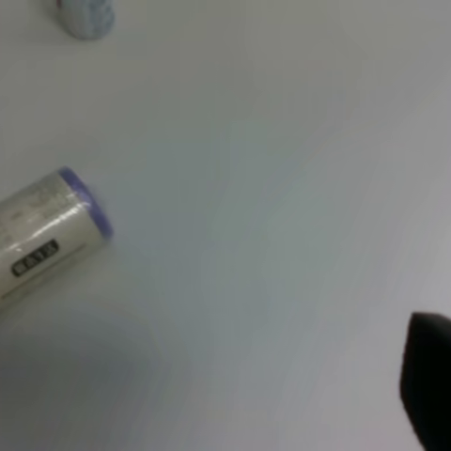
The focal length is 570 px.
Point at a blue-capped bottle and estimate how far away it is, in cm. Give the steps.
Pixel: (85, 14)
Endpoints: (60, 20), (114, 20)
Apparent span = 114 - 60 = 54 px
Real span: about 4.9 cm
Depth = focal length * real span / apparent span = 570 * 4.9 / 54 = 51.7 cm
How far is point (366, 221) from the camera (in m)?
0.429
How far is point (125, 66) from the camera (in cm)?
51.8
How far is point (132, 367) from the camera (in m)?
0.391
